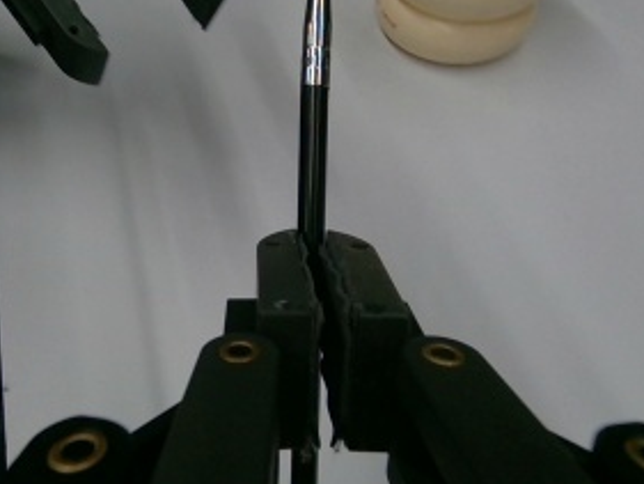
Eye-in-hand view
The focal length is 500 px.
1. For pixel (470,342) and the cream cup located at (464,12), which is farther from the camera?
The cream cup located at (464,12) is deeper.
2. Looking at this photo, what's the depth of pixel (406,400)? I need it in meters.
Roughly 0.069 m from the viewpoint.
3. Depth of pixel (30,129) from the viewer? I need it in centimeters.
Roughly 30.0 cm from the viewpoint.
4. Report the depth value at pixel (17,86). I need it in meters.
About 0.318 m.
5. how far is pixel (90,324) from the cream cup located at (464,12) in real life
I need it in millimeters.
The distance is about 272 mm.
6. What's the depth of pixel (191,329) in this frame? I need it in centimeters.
About 24.1 cm.
